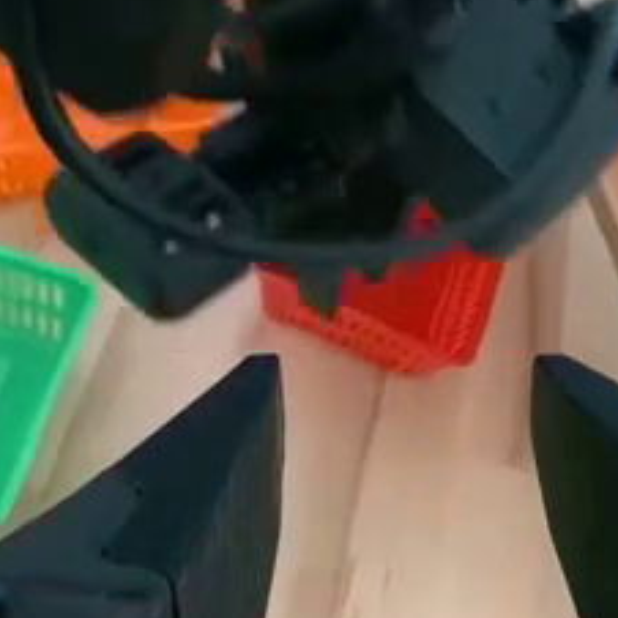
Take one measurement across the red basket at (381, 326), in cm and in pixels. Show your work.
Physical size ≈ 9.8 cm
Edges: (296, 325), (492, 307)
Size in the image = √((492 - 296)² + (325 - 307)²) = 197 px
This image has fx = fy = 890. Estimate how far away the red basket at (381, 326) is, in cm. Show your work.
Depth = focal length · physical size / size in the image = 890 · 9.8 / 197 = 44.3 cm
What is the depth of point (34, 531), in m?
0.062
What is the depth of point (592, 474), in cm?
8.7
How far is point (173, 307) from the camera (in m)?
0.216
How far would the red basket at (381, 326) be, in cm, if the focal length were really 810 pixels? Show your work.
Depth = focal length · physical size / size in the image = 810 · 9.8 / 197 = 40.3 cm
